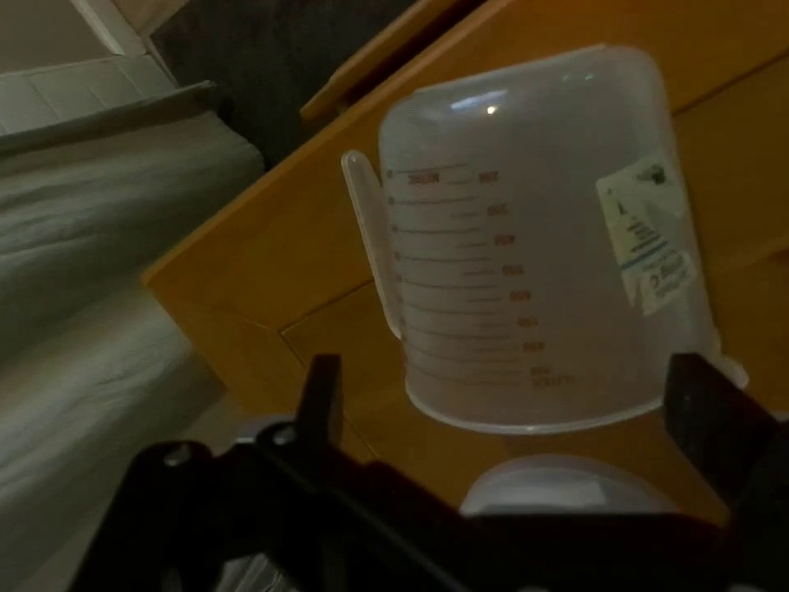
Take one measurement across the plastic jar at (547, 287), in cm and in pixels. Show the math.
Physical span ≈ 12.8 cm
Edge pixels: (487, 72), (588, 429)
Apparent span = √((588 − 487)² + (429 − 72)²) = 371 px
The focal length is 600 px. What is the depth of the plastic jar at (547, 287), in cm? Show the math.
Distance = focal length × physical span / apparent span = 600 × 12.8 / 371 = 20.7 cm
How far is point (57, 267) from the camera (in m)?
0.88
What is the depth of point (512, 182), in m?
0.20
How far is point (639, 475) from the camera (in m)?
0.37
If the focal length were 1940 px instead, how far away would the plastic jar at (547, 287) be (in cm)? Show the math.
Distance = focal length × physical span / apparent span = 1940 × 12.8 / 371 = 66.9 cm
